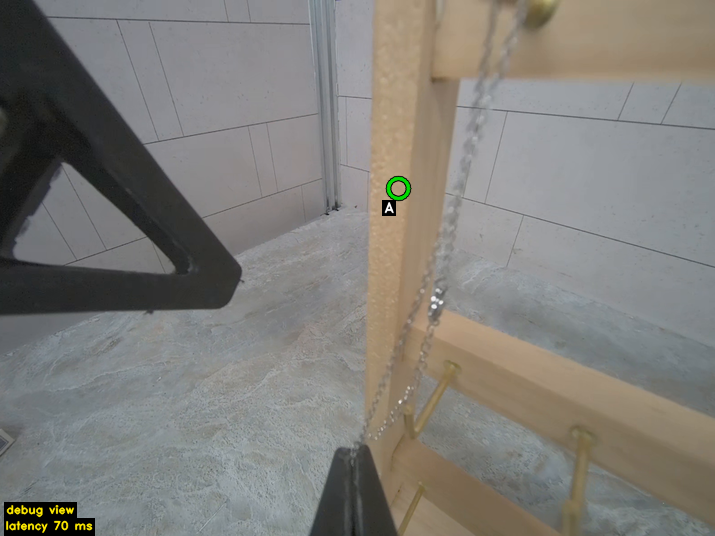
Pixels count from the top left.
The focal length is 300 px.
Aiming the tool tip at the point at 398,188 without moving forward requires 1 centimeter to the right and 7 centimeters up.
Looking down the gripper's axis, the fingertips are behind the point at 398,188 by 2 centimeters.
